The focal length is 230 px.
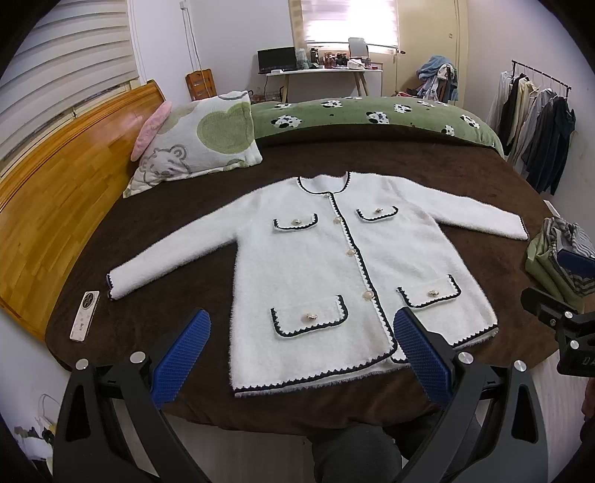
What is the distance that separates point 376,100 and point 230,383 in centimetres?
120.6

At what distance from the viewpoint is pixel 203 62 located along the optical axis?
1.60 meters

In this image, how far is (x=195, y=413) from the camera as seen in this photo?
27.2 centimetres

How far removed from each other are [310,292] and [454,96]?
2.52 meters

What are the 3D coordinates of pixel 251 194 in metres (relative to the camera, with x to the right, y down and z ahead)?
(-0.142, -0.155, 0.650)

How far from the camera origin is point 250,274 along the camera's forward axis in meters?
0.45

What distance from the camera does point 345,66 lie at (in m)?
1.51

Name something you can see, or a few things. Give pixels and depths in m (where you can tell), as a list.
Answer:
- green blanket (372, 115): 0.829 m
- brown bed cover (409, 164): 0.745 m
- white fuzzy cardigan (320, 260): 0.462 m
- white remote (84, 316)
- pillow (193, 141): 0.777 m
- wooden headboard (56, 186)

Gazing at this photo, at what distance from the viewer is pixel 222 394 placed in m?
0.29

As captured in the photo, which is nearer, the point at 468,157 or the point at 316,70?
the point at 468,157

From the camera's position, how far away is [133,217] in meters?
0.67

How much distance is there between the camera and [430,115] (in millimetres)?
831

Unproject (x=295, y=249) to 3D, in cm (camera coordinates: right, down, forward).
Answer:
(-0.9, 0.6, 49.0)

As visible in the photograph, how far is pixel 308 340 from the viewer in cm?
34.5

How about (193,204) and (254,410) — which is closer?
(254,410)

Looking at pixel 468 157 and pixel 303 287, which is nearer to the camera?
pixel 303 287

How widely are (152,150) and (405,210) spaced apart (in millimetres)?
998

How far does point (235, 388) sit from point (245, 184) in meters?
0.62
